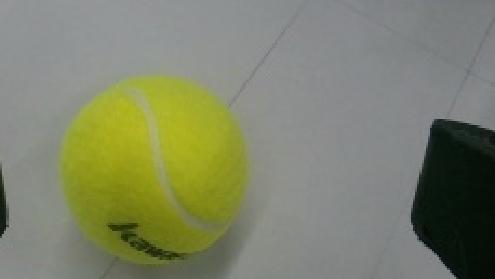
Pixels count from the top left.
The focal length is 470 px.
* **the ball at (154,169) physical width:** 2.4 inches
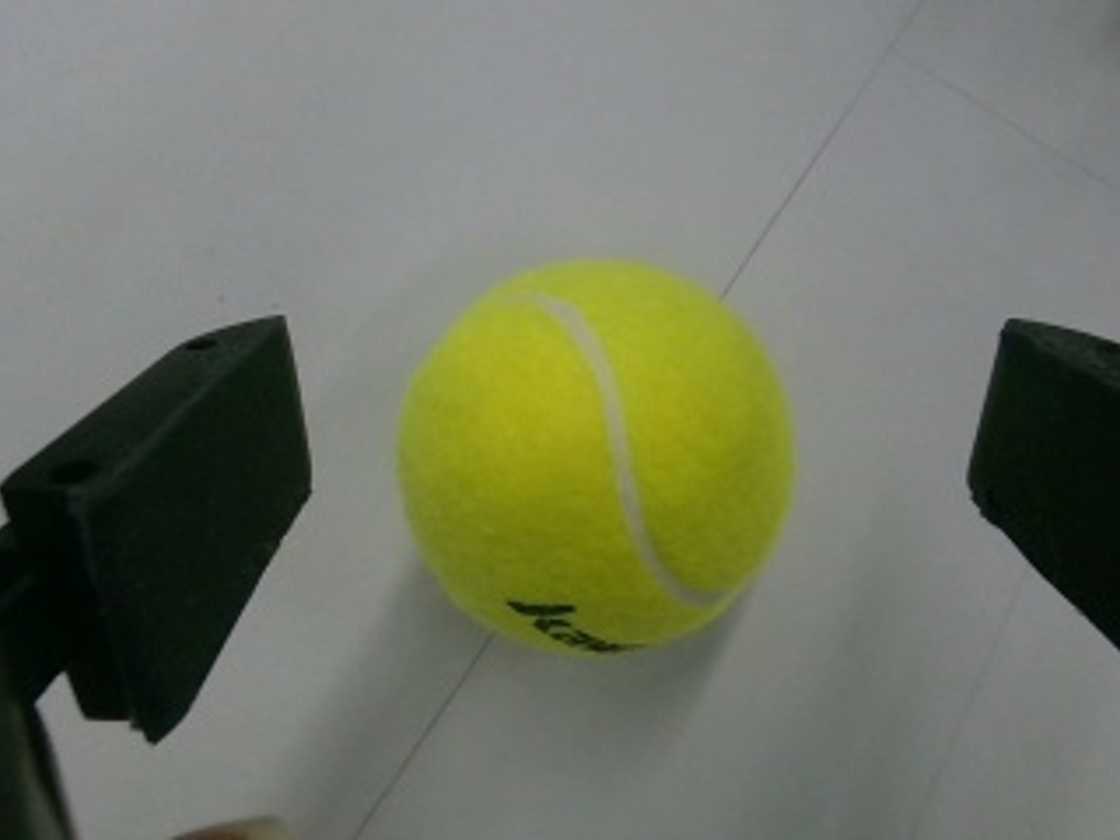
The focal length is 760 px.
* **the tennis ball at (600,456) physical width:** 2.4 inches
